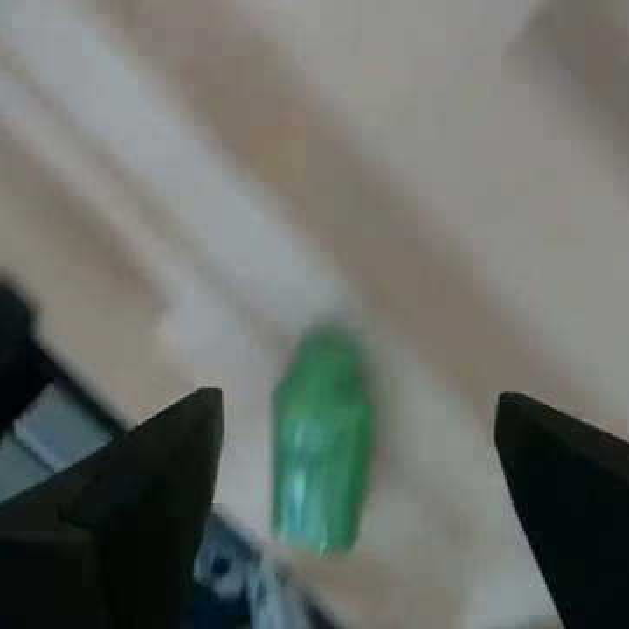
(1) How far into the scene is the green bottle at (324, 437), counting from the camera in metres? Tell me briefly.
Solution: About 0.204 m.
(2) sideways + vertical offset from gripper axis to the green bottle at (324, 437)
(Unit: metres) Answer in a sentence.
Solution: Move 0.005 m left and 0.057 m down.
